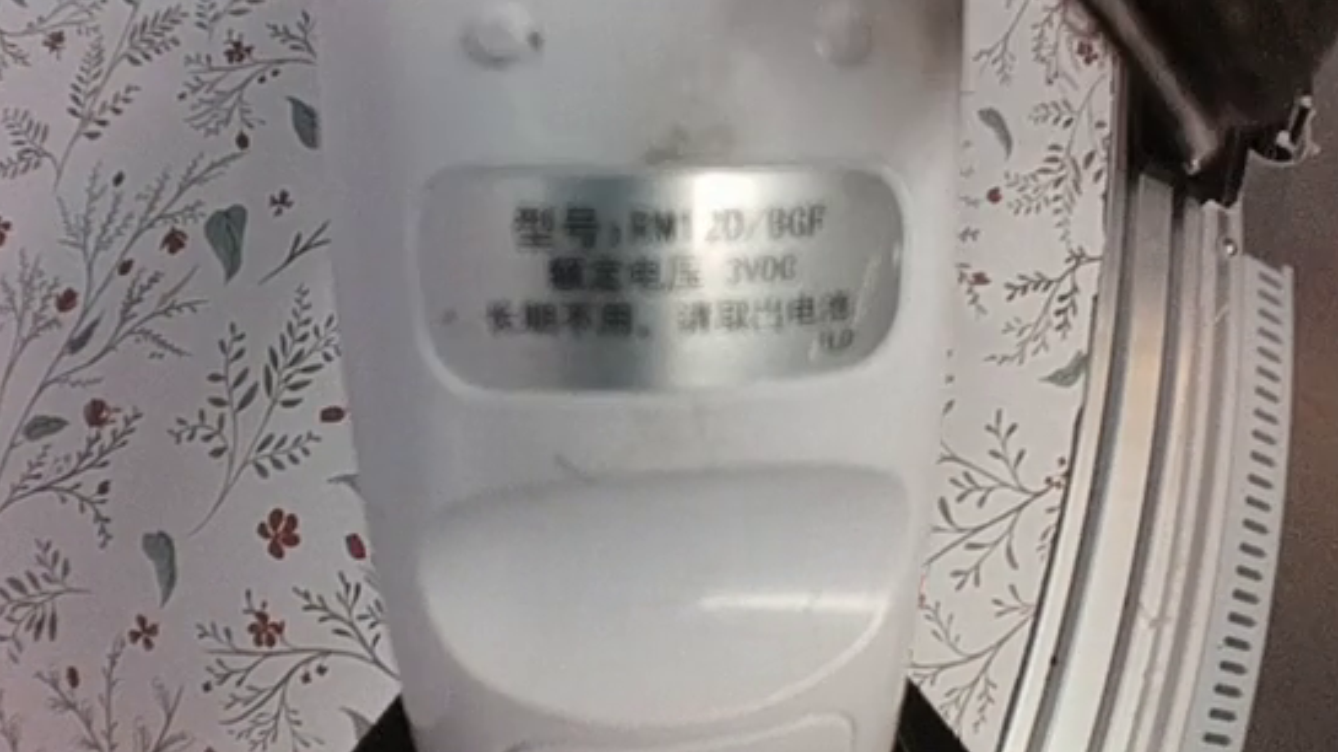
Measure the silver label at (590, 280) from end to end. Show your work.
True span: about 3.1 cm
Edges: (423, 280), (899, 280)
Span in pixels = 899 - 423 = 476 px
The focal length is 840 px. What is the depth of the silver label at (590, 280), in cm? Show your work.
Distance from the camera = focal length * true span / span in pixels = 840 * 3.1 / 476 = 5.5 cm
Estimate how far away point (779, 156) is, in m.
0.05
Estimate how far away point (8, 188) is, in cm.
30.7
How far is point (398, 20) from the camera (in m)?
0.05
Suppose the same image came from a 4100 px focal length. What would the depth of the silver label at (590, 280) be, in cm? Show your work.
Distance from the camera = focal length * true span / span in pixels = 4100 * 3.1 / 476 = 26.7 cm
